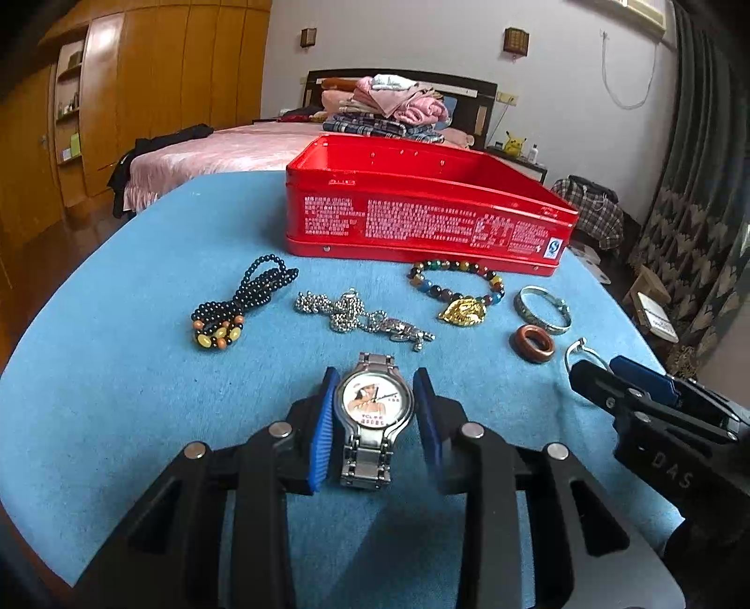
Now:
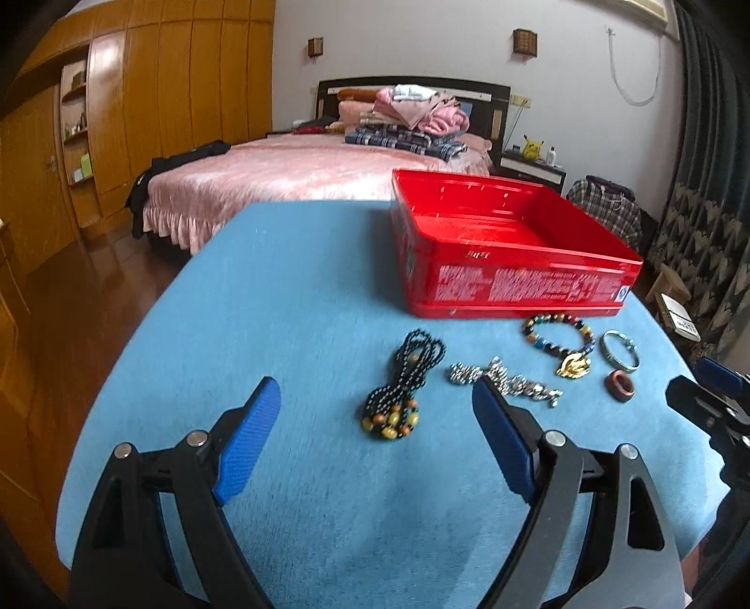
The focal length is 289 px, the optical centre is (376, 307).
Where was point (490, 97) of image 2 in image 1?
[476, 93]
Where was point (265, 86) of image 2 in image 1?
[256, 74]
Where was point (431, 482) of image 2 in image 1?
[231, 399]
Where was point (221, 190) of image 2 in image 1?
[191, 169]
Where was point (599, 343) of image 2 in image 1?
[513, 297]
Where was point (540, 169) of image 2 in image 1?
[520, 166]
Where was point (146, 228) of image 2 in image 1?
[126, 208]
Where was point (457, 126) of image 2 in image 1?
[434, 116]
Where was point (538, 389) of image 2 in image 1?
[399, 328]
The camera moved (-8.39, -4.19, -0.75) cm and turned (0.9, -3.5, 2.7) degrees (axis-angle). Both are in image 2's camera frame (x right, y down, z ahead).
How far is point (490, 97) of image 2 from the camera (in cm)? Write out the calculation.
In image 1: (476, 93)
Lens distortion: too large to triangulate
Depth by eye ≈ 169.6 cm
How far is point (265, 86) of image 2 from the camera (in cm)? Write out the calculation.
In image 1: (256, 74)
Lens distortion: too large to triangulate
Depth by eye ≈ 255.6 cm
